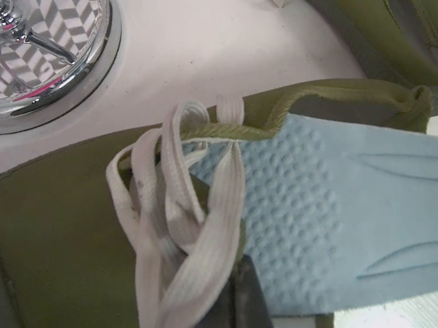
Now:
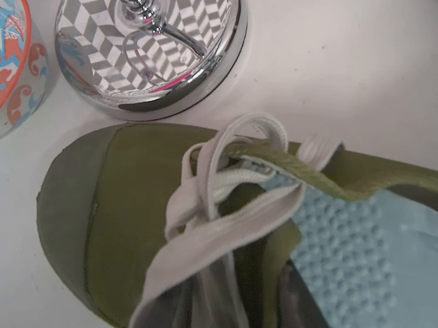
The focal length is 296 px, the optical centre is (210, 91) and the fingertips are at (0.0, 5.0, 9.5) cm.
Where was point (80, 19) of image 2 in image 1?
out of view
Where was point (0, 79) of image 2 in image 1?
out of view
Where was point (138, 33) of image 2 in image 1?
[0, 41]
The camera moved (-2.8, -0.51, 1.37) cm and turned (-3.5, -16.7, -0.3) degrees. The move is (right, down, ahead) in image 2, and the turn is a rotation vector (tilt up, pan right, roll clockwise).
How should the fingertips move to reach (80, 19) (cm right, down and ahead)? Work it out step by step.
Match in image 1: out of view, so can't triangulate
Depth ≈ 21.9 cm
Right of the camera ≈ -9.7 cm
Down from the camera ≈ -5.0 cm
Offset = (right, down, depth) − fingertips = (-9.7, -5.0, 21.9) − (0.0, 5.0, 9.5) = (-9.7, -10.0, 12.4) cm
Between the fingers? no
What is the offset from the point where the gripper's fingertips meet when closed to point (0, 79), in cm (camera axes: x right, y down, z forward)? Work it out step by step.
Match in image 1: out of view, so can't triangulate
Depth ≈ 22.8 cm
Right of the camera ≈ -16.3 cm
Down from the camera ≈ -0.8 cm
Offset = (right, down, depth) − fingertips = (-16.3, -0.8, 22.8) − (0.0, 5.0, 9.5) = (-16.3, -5.8, 13.3) cm
Between the fingers? no
